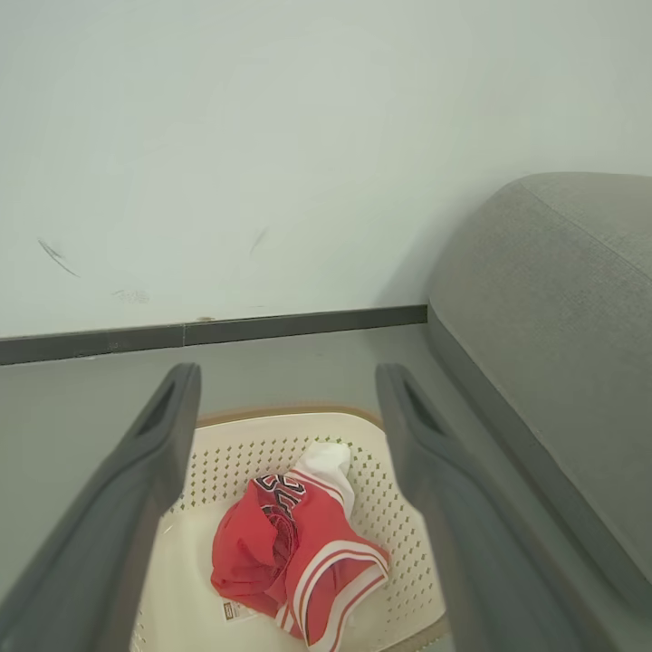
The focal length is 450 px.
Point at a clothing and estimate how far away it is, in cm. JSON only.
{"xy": [300, 569], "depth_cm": 40.3}
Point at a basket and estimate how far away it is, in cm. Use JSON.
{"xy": [247, 449], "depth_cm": 47.6}
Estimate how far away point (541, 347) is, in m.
0.531
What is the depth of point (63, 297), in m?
0.590
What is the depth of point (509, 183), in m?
0.620
